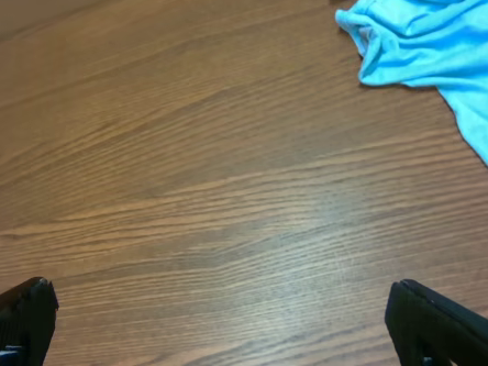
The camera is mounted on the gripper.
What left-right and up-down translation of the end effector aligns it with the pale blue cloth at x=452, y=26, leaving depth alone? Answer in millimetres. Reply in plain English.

For a straight-on approach to the pale blue cloth at x=452, y=26, shift the end effector 236 mm right and 51 mm up.

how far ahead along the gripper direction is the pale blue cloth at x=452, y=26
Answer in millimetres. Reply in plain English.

Along where the gripper points, the separation between its tips and the pale blue cloth at x=452, y=26 is 321 mm.

